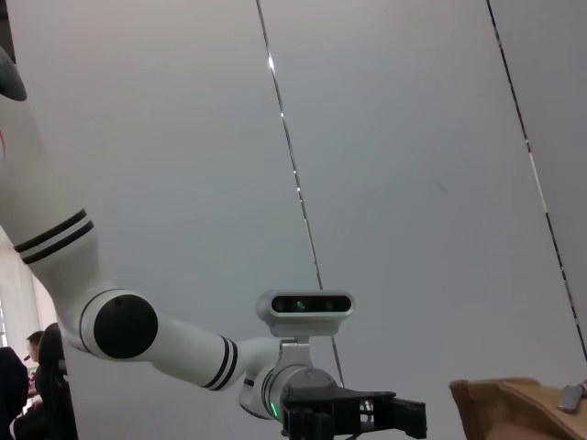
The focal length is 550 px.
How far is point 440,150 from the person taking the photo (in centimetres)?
96.4

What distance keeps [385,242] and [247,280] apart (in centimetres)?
23.7

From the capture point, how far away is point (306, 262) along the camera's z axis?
34.97 inches

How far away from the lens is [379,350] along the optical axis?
883mm

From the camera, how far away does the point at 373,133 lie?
95.1 centimetres

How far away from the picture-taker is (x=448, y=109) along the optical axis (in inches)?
38.64

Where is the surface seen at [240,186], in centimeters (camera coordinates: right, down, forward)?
(-9.5, -5.6, 89.3)

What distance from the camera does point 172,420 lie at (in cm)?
79.7

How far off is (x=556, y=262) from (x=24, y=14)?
0.957m

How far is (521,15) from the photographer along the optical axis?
3.089 feet

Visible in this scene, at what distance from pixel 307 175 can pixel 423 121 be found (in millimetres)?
231

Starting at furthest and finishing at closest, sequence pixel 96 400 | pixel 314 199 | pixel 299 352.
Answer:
pixel 314 199 → pixel 96 400 → pixel 299 352

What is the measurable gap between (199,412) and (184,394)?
0.034m

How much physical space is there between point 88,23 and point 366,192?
1.716 feet

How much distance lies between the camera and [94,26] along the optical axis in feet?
2.936

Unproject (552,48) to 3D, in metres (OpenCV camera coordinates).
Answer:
(0.397, -0.272, 0.879)

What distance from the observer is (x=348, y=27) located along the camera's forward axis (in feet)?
3.221

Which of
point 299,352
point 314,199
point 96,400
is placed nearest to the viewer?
point 299,352

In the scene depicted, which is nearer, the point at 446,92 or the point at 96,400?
the point at 96,400

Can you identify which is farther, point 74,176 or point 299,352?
point 74,176

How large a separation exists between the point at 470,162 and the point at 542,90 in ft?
0.528

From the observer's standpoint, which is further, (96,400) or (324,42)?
(324,42)

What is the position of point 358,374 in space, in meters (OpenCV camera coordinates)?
(0.092, 0.240, 0.871)
